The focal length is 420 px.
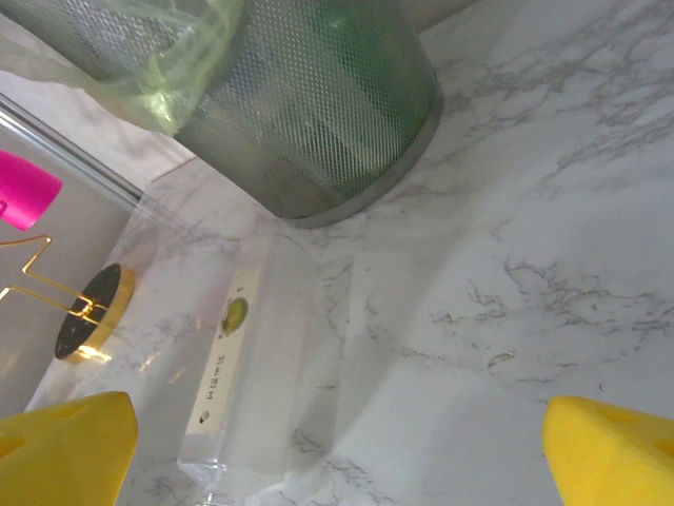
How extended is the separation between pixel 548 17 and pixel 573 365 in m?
0.30

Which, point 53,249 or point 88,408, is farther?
point 53,249

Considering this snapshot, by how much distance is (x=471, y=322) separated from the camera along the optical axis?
0.25 meters

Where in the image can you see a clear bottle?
(264, 369)

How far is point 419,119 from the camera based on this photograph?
1.130 feet

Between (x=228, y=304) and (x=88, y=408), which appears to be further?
(x=228, y=304)

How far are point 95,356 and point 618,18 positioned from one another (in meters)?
0.66

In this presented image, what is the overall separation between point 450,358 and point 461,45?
1.051 feet

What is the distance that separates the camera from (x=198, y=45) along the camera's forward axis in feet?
0.76

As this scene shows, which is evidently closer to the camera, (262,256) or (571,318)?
(571,318)

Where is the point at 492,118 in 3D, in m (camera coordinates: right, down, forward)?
(0.124, -0.109, 0.328)

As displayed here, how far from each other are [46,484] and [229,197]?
1.677 ft

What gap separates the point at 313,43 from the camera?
0.27 meters

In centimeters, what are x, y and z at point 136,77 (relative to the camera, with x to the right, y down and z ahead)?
(-12.3, -11.0, 25.2)

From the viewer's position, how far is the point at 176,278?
20.63 inches

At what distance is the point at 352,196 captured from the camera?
353 mm

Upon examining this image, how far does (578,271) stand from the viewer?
224 millimetres

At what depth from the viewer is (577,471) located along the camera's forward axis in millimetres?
82
